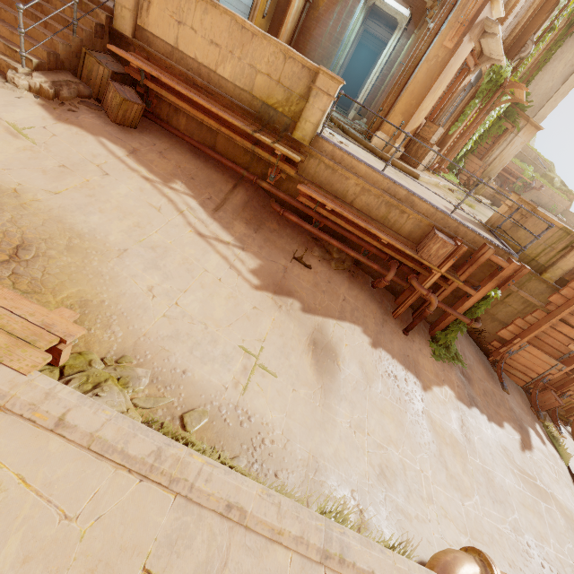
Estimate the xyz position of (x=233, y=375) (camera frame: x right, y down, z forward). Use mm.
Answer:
(-835, 1382, 4488)

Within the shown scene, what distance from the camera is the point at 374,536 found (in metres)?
3.71

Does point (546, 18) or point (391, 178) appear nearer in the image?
point (391, 178)

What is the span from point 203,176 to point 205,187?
1.13 feet

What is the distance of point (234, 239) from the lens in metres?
6.61

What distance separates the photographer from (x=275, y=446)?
4074 mm

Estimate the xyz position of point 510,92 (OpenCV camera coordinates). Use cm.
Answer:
(1183, -1026, 1517)

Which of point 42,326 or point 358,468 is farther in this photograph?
point 358,468

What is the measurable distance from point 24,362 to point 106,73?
674cm

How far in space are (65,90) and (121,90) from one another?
1046mm

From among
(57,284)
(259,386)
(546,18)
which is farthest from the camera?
(546,18)

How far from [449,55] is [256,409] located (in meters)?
11.0

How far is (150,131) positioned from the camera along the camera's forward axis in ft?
23.3

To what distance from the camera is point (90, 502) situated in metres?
2.14

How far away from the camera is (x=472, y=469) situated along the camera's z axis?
21.1 ft

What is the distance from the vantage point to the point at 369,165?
701 centimetres

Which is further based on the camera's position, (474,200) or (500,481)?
(474,200)

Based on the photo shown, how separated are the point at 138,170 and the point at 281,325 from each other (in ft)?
14.4

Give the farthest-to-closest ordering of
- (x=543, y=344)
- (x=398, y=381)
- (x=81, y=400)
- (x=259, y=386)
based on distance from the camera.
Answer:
(x=543, y=344)
(x=398, y=381)
(x=259, y=386)
(x=81, y=400)

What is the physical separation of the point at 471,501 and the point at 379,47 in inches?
867

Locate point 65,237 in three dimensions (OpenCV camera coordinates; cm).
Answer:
(-328, -74, 425)

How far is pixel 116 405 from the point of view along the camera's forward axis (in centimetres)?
297

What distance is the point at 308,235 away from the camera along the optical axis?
7.89 m
